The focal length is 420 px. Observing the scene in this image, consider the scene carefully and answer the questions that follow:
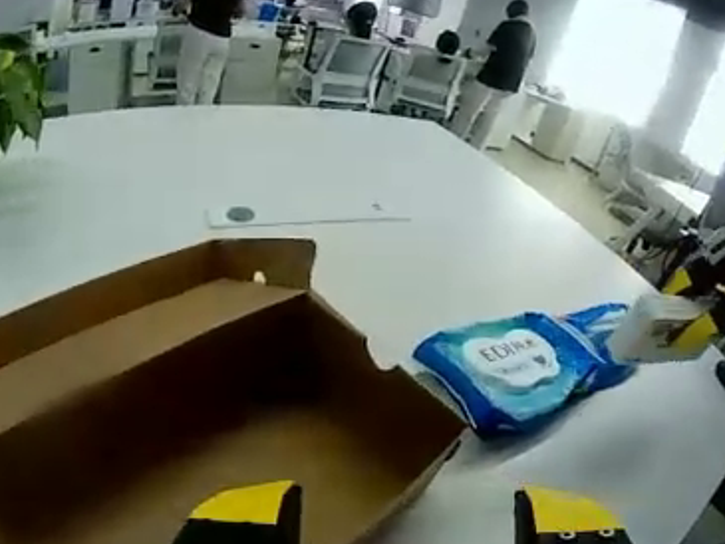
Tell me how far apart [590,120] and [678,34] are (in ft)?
4.860

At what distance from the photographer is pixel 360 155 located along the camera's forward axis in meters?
0.835

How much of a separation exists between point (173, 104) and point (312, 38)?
1.164m

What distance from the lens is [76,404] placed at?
19.5 centimetres

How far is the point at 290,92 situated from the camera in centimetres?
284.4

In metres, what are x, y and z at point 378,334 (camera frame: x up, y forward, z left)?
(-0.063, 0.421, -0.016)

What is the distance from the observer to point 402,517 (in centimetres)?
26.4

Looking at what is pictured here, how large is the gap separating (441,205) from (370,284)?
29.6cm

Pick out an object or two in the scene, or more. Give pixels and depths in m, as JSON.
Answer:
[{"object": "open brown shoe box", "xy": [151, 415], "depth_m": 0.247}, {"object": "blue wipes pack", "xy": [519, 372], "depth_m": 0.352}, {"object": "white table", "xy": [350, 187], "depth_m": 0.694}]

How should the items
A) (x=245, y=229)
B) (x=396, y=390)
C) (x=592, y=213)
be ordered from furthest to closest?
(x=592, y=213) > (x=245, y=229) > (x=396, y=390)

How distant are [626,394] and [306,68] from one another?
2857 mm

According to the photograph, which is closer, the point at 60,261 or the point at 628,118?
the point at 60,261

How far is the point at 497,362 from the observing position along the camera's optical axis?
359mm

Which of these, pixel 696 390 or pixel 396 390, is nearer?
pixel 396 390

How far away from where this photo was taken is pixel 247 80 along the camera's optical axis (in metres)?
2.656

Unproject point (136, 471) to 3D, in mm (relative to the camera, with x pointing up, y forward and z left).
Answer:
(-137, 243, 166)

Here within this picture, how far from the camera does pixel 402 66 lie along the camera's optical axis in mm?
2854

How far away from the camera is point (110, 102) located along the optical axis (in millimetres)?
2405
